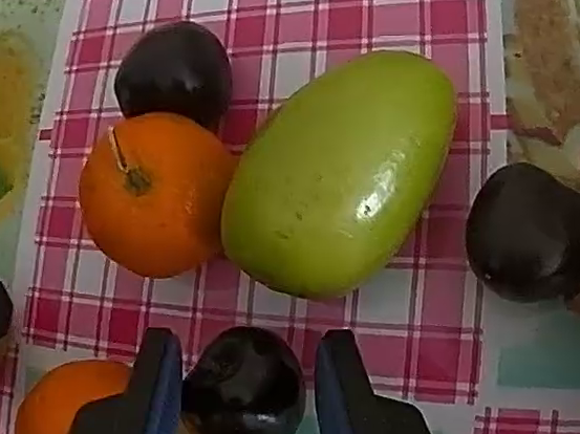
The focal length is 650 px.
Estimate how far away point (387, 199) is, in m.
0.11
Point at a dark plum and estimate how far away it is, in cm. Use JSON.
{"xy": [534, 231], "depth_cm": 10.8}
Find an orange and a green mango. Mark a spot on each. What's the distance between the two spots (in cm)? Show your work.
Orange: at (155, 178), depth ≈ 13.3 cm
Green mango: at (336, 178), depth ≈ 11.3 cm
Difference across the image ≈ 3.4 cm
Depth difference = 13.3 − 11.3 = 2.0 cm
Total distance = √(difference across the image² + depth difference²) = √(3.4² + 2.0²) = 3.9 cm
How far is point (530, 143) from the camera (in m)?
0.13
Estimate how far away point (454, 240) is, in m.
0.13
